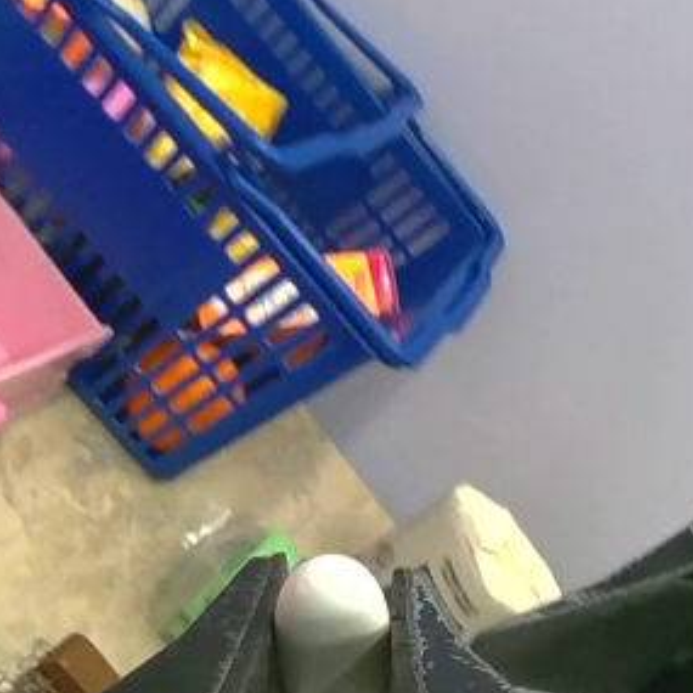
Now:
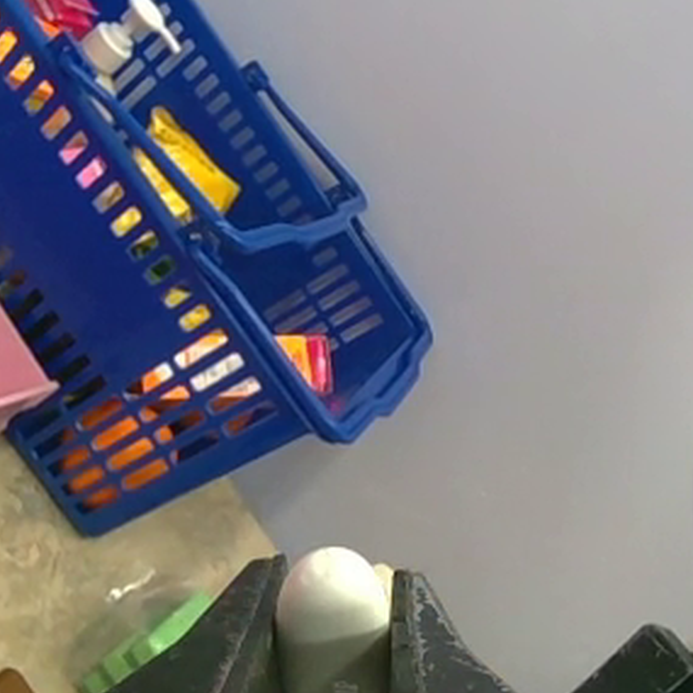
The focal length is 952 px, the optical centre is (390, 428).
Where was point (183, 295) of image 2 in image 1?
[229, 224]
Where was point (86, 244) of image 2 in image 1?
[122, 179]
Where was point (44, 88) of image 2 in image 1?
[60, 15]
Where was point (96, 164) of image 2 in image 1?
[123, 92]
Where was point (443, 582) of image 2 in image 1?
[534, 497]
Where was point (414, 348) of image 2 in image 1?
[484, 256]
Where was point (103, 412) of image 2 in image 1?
[161, 353]
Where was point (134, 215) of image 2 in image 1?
[168, 143]
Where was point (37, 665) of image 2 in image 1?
[119, 615]
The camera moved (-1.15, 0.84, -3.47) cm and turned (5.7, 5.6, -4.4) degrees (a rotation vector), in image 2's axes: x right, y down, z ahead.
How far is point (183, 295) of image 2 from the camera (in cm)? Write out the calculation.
Match in image 1: (229, 224)
Lens distortion: small
Without the rotation = (229, 224) rotated by (-5.7, -5.6, 4.4) degrees = (148, 303)
Shift in x = 148 − 183 = -35 px
Pixels from centre = 148 − 390 = -242 px
Depth = (focal length × move right − pixels from centre × move ahead) / shift = (952 × (-1.15) − (-242) × (-3.47)) / (-35) = (-1094.8 − 839.74) / (-35) = -1934.54 / (-35) = 55.3 cm
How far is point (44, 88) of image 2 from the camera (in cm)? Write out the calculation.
Match in image 1: (60, 15)
Lens distortion: small
Without the rotation = (60, 15) rotated by (-5.7, -5.6, 4.4) degrees = (-3, 83)
Shift in x = -3 − 44 = -47 px
Pixels from centre = -3 − 390 = -393 px
Depth = (focal length × move right − pixels from centre × move ahead) / shift = (952 × (-1.15) − (-393) × (-3.47)) / (-47) = (-1094.8 − 1363.71) / (-47) = -2458.51 / (-47) = 52.3 cm
